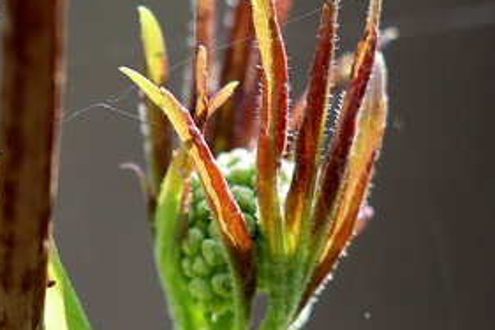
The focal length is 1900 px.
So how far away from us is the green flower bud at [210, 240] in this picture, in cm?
12.5 centimeters
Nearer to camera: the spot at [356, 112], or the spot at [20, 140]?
the spot at [20, 140]
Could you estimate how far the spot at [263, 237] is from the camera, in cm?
12.3 centimeters
